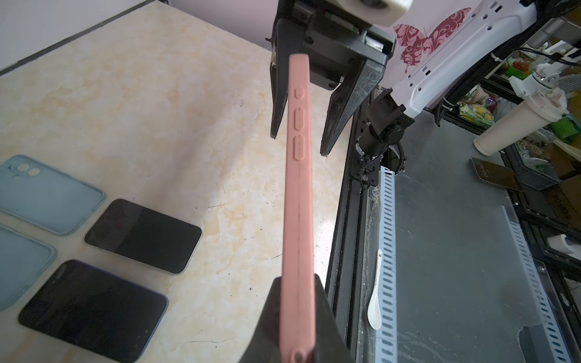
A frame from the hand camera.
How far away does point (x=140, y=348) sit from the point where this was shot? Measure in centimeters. 25 centimeters
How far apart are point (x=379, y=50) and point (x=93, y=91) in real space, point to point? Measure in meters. 0.55 meters
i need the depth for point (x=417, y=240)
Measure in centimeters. 43 centimeters
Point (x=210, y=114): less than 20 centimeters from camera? No
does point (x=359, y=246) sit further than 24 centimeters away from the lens Yes
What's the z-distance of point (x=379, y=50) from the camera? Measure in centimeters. 17 centimeters
